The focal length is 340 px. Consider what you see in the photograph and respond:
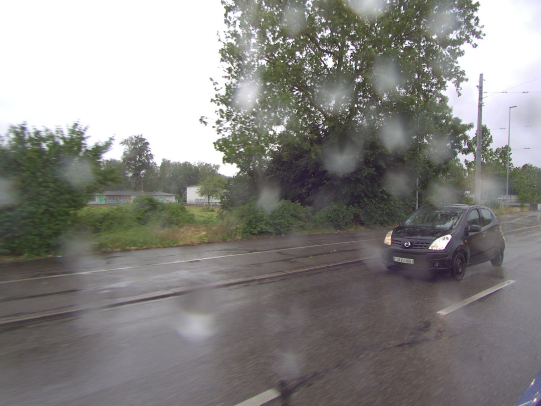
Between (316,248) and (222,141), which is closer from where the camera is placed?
(316,248)

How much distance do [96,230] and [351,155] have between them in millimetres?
10351

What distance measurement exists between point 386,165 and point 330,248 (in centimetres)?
805

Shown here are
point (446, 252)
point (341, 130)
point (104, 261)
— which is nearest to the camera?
point (446, 252)

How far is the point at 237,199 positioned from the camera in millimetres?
20588

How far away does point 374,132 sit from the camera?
1597 centimetres

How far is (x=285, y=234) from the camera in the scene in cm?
1249

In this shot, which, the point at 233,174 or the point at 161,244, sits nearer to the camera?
the point at 161,244

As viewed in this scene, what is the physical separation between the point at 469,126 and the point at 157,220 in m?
17.8

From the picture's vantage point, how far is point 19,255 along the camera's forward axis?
25.6 feet

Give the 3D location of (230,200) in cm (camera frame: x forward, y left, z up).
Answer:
(1849, 214, 13)

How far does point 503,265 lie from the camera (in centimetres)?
751

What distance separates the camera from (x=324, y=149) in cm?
1596

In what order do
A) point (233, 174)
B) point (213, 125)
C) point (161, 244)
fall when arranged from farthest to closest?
point (233, 174), point (213, 125), point (161, 244)

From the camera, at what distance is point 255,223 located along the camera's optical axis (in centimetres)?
1194

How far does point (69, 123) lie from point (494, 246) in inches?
426

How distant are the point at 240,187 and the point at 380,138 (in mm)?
9150

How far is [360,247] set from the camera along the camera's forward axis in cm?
1029

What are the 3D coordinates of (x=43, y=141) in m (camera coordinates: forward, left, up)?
(8.49, 5.55, 1.44)

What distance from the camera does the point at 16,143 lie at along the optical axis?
27.0 feet

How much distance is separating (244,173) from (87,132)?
11.5 metres

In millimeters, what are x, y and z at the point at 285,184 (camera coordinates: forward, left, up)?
(19058, -857, 1002)

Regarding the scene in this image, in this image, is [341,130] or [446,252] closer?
[446,252]
